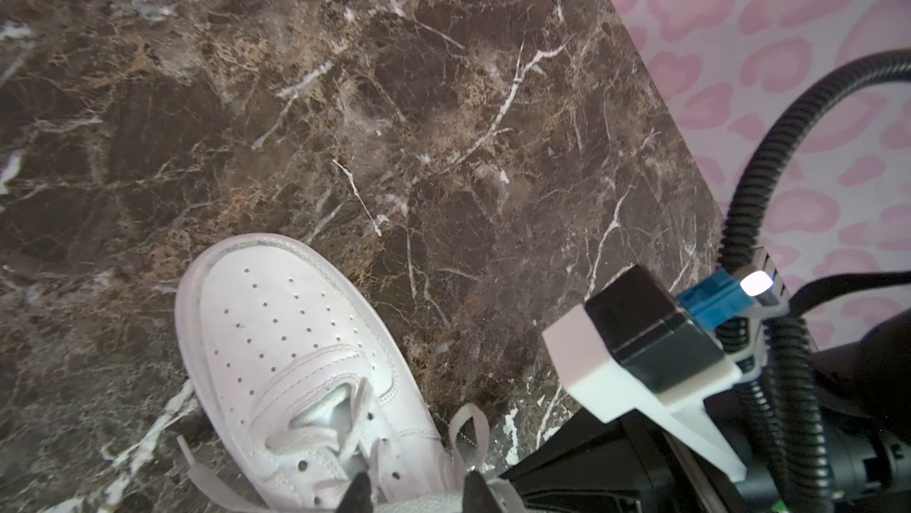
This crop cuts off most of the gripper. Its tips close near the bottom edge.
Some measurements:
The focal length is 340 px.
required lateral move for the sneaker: left
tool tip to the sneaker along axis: 4.5 centimeters
